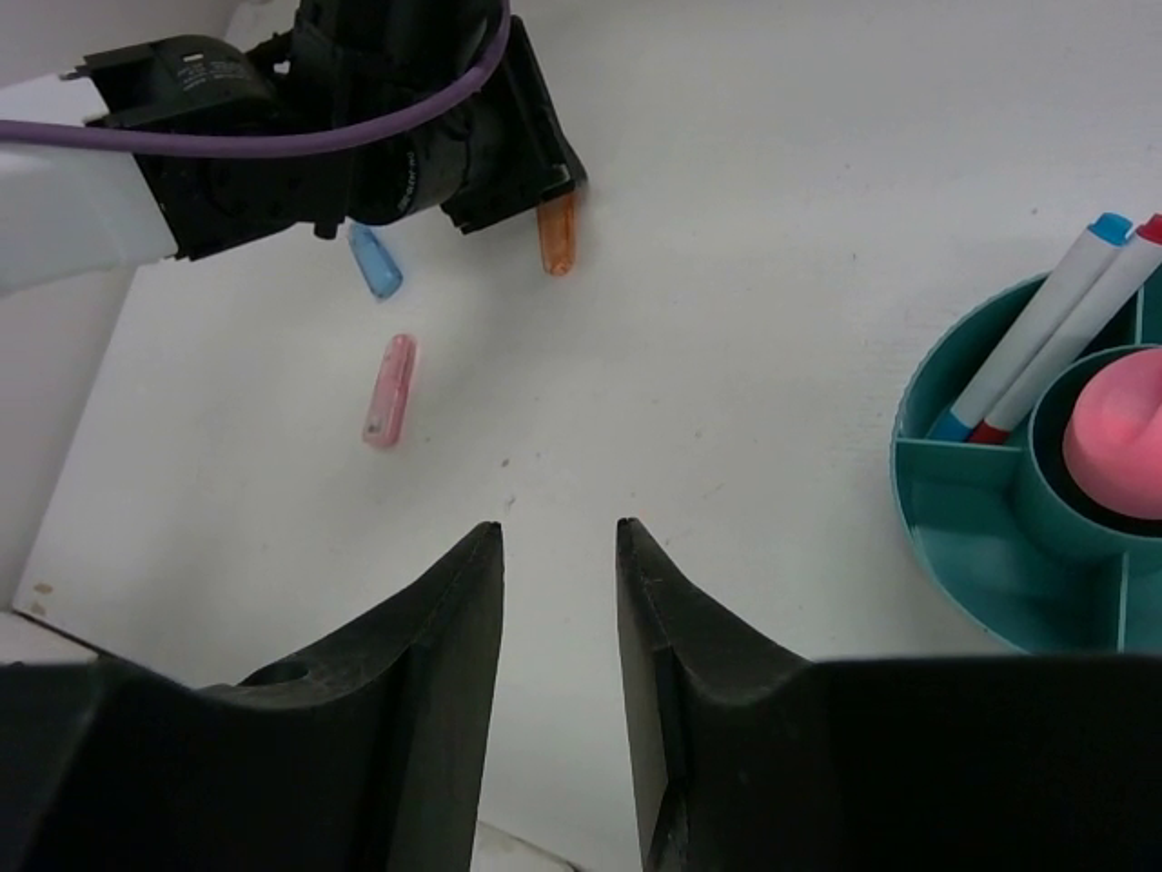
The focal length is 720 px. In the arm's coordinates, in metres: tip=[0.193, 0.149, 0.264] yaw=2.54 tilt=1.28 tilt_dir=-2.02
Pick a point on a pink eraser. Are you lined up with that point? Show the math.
Pink eraser: at (1115, 426)
Spot straight below the gripper: (804, 638)
Gap right in the image ≈ 0.118 m
Gap up in the image ≈ 0.035 m
Image right, in the arm's axes = (cos(yaw), sin(yaw)) = (cos(2.54), sin(2.54)) = (-0.824, 0.566)
Image up, in the arm's axes = (-sin(yaw), cos(yaw)) = (-0.566, -0.824)
Move = gap right * image right + gap up * image up = 0.118 * (-0.824, 0.566) + 0.035 * (-0.566, -0.824) = (-0.117, 0.038) m
New position = tip + move = (0.193, 0.149) + (-0.117, 0.038) = (0.076, 0.187) m
Distance to move = sqrt((-0.117)^2 + 0.038^2) = 0.123 m
Lined up (within 0.02 m)? 0.123 >= 0.02, so no
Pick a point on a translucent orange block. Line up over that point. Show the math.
Translucent orange block: at (554, 235)
Spot straight below the gripper: (804, 638)
Gap right in the image ≈ -0.128 m
Gap up in the image ≈ 0.270 m
Image right, in the arm's axes = (cos(yaw), sin(yaw)) = (cos(2.54), sin(2.54)) = (-0.824, 0.566)
Image up, in the arm's axes = (-sin(yaw), cos(yaw)) = (-0.566, -0.824)
Move = gap right * image right + gap up * image up = -0.128 * (-0.824, 0.566) + 0.270 * (-0.566, -0.824) = (-0.047, -0.295) m
New position = tip + move = (0.193, 0.149) + (-0.047, -0.295) = (0.146, -0.146) m
Distance to move = sqrt((-0.047)^2 + (-0.295)^2) = 0.299 m
Lined up to begin with (within 0.02 m)? 0.299 >= 0.02, so no
